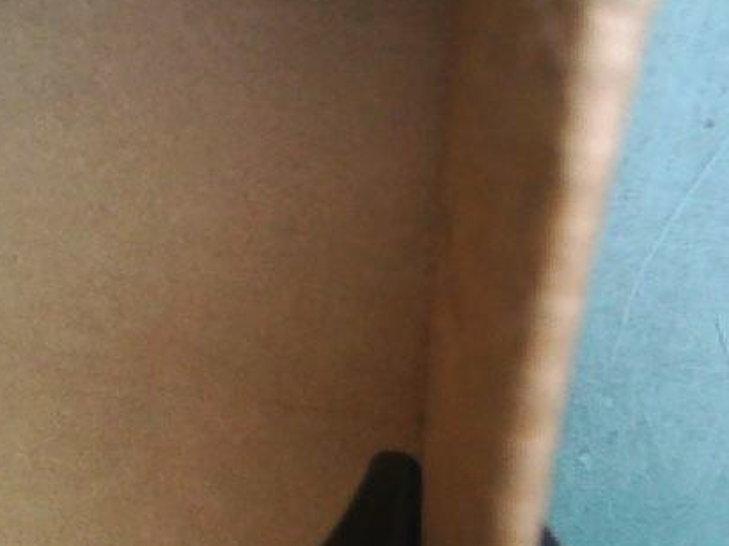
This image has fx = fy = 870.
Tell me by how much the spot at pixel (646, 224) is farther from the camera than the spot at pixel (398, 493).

~4.5 inches

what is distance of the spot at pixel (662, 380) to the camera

~8.6 inches

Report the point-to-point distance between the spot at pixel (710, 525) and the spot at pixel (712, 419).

~1.1 inches

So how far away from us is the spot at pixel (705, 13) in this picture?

~8.5 inches

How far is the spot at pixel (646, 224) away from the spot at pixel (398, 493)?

~5.4 inches

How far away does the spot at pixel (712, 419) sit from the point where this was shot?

~8.6 inches

